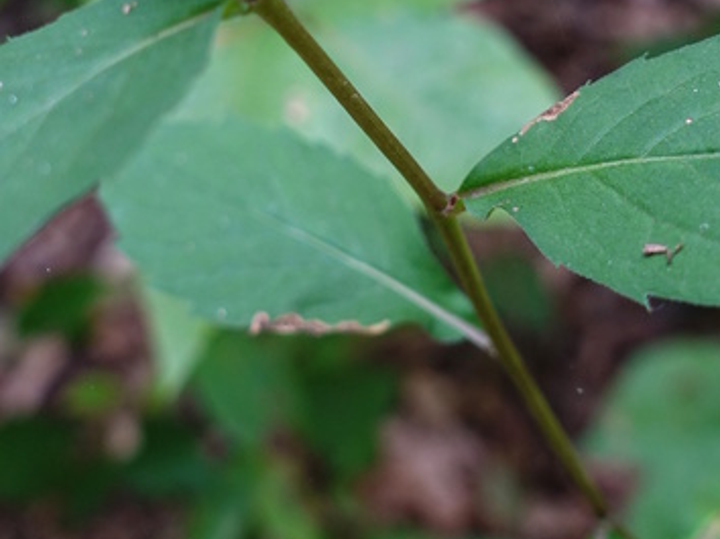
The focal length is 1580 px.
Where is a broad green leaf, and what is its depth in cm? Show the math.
Location: (275, 232)
Opposite edges: (112, 180), (466, 306)
Size in pixels = √((466 − 112)² + (306 − 180)²) = 376 px
True size ≈ 5.3 cm
Depth = focal length × true size / size in pixels = 1580 × 5.3 / 376 = 22.3 cm
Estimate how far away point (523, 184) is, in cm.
18.7
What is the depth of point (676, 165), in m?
0.178
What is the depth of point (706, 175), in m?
0.177
